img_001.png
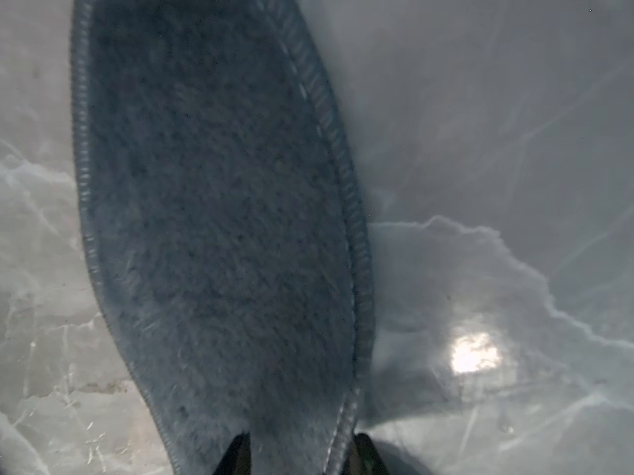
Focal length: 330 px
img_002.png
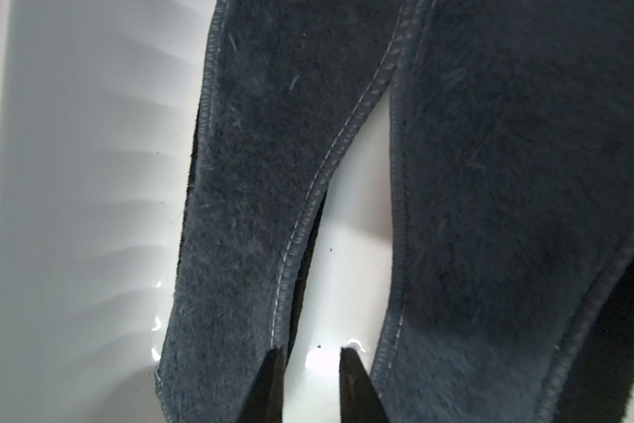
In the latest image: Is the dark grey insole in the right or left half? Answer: right
